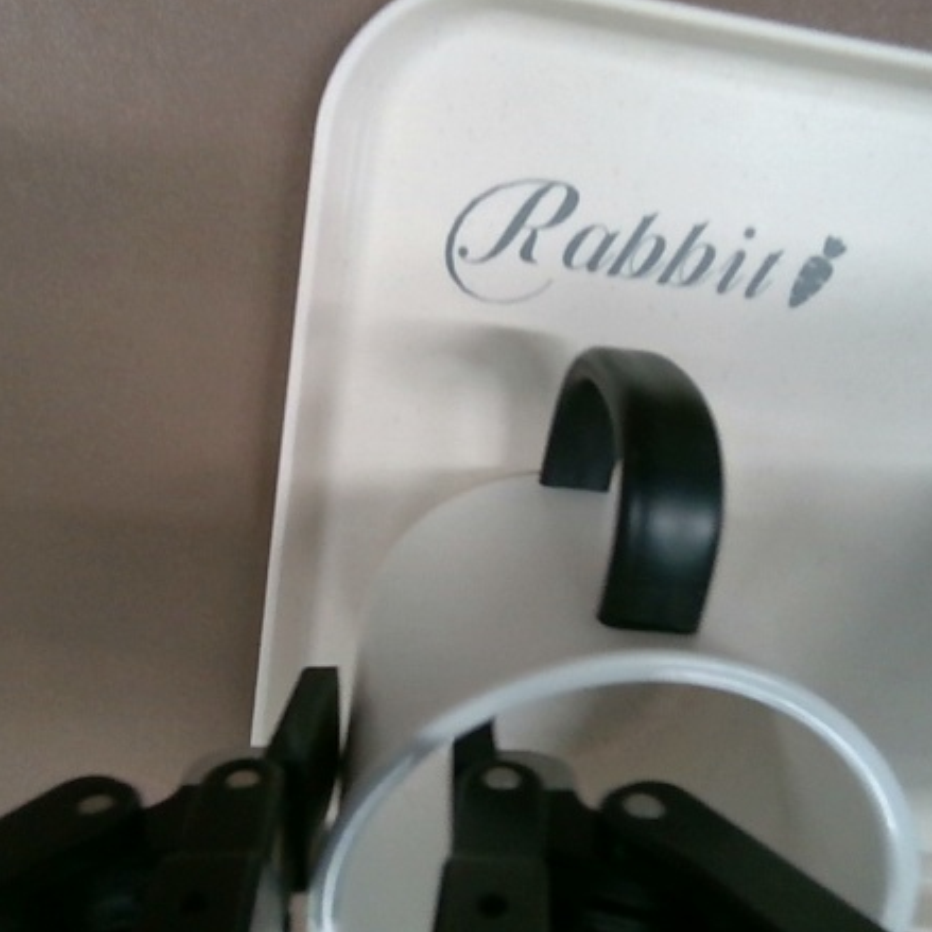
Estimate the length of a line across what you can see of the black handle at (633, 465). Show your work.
Physical size ≈ 4.8 cm
Edges: (620, 628), (643, 353)
Apparent size = √((643 - 620)² + (628 - 353)²) = 276 px
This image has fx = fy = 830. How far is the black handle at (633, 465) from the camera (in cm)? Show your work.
Depth = focal length × physical size / apparent size = 830 × 4.8 / 276 = 14.4 cm
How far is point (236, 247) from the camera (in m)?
0.177
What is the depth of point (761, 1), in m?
0.166
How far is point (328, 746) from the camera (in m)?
0.145
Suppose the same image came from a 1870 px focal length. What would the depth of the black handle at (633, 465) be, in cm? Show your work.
Depth = focal length × physical size / apparent size = 1870 × 4.8 / 276 = 32.5 cm
